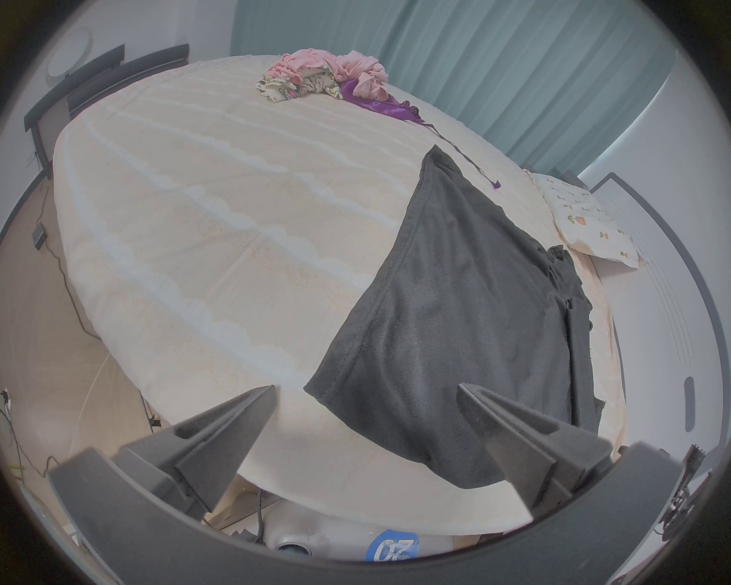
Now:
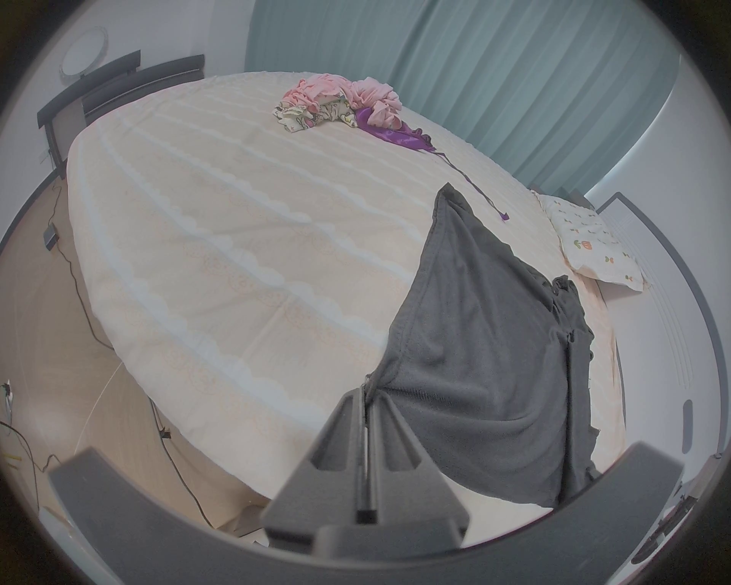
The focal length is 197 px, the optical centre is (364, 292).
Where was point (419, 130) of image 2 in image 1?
[407, 102]
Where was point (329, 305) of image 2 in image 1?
[303, 246]
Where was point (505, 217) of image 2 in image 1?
[496, 185]
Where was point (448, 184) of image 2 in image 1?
[435, 146]
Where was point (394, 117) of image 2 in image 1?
[380, 88]
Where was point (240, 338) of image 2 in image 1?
[204, 279]
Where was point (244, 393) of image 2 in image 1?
[202, 339]
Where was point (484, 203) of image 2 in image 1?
[474, 171]
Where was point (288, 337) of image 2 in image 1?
[256, 277]
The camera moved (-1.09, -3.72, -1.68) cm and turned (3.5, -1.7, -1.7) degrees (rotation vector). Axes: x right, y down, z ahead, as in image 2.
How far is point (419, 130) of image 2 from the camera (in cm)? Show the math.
In image 1: (407, 102)
Lens distortion: too large to triangulate
Depth ≈ 45.7 cm
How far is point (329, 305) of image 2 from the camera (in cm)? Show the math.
In image 1: (303, 246)
Lens distortion: small
With the camera's turn undone = (303, 246) rotated by (-3.5, 1.7, 1.7) degrees = (311, 257)
Parallax in y = 257 - 305 = -48 px
Pixels from centre = 257 - 292 = -35 px
Depth = (focal length × move down - pixels from centre × move ahead) / parallax = (197 × (-3.72) - (-35) × (-1.68)) / (-48) = (-732.84 - 58.8) / (-48) = -791.64 / (-48) = 16.5 cm
